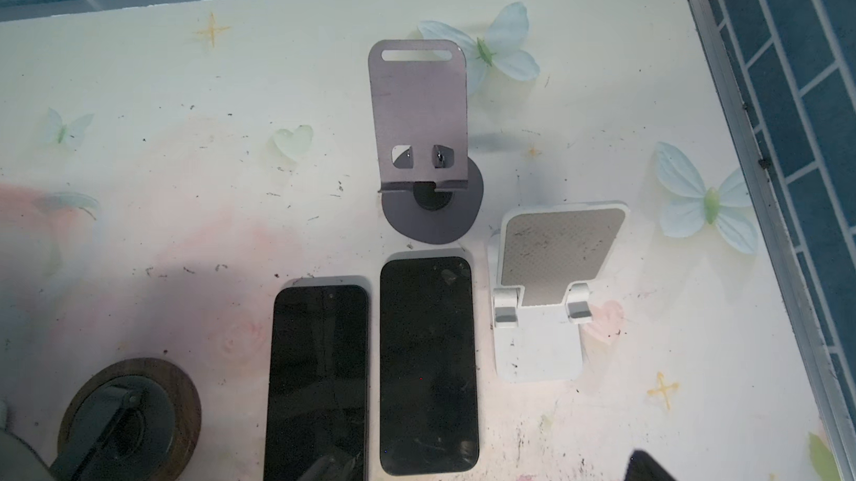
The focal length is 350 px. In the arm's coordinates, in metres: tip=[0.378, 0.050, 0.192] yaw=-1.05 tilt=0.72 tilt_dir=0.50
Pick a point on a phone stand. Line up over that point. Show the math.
Phone stand: at (125, 425)
Spot straight below the gripper: (470, 404)
Offset right in the picture ≈ -0.240 m
Offset up in the picture ≈ -0.013 m
Picture right, in the arm's axes = (cos(yaw), sin(yaw)) = (cos(-1.05), sin(-1.05)) = (0.498, -0.867)
Picture up, in the arm's axes = (-sin(yaw), cos(yaw)) = (0.867, 0.498)
Move = offset right × picture right + offset up × picture up = -0.240 × (0.498, -0.867) + (-0.013) × (0.867, 0.498) = (-0.131, 0.202) m
New position = tip + move = (0.378, 0.050) + (-0.131, 0.202) = (0.247, 0.252) m
Length of the move = √((-0.131)² + 0.202²) = 0.241 m
Lined up to begin with (within 0.02 m)? 0.241 ≥ 0.02, so no
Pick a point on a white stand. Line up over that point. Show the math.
White stand: at (555, 269)
Spot straight below the gripper: (470, 404)
Offset right in the picture ≈ 0.050 m
Offset up in the picture ≈ 0.080 m
Picture right, in the arm's axes = (cos(yaw), sin(yaw)) = (cos(-1.05), sin(-1.05)) = (0.498, -0.867)
Picture up, in the arm's axes = (-sin(yaw), cos(yaw)) = (0.867, 0.498)
Move = offset right × picture right + offset up × picture up = 0.050 × (0.498, -0.867) + 0.080 × (0.867, 0.498) = (0.094, -0.004) m
New position = tip + move = (0.378, 0.050) + (0.094, -0.004) = (0.472, 0.046) m
Length of the move = √(0.094² + (-0.004)²) = 0.094 m
Lined up to begin with (within 0.02 m)? 0.094 ≥ 0.02, so no
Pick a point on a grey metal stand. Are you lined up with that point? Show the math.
Grey metal stand: at (418, 115)
Spot straight below the gripper: (470, 404)
Offset right in the picture ≈ -0.036 m
Offset up in the picture ≈ 0.170 m
Picture right, in the arm's axes = (cos(yaw), sin(yaw)) = (cos(-1.05), sin(-1.05)) = (0.498, -0.867)
Picture up, in the arm's axes = (-sin(yaw), cos(yaw)) = (0.867, 0.498)
Move = offset right × picture right + offset up × picture up = -0.036 × (0.498, -0.867) + 0.170 × (0.867, 0.498) = (0.129, 0.116) m
New position = tip + move = (0.378, 0.050) + (0.129, 0.116) = (0.507, 0.166) m
Length of the move = √(0.129² + 0.116²) = 0.173 m
Lined up (within 0.02 m)? 0.173 ≥ 0.02, so no
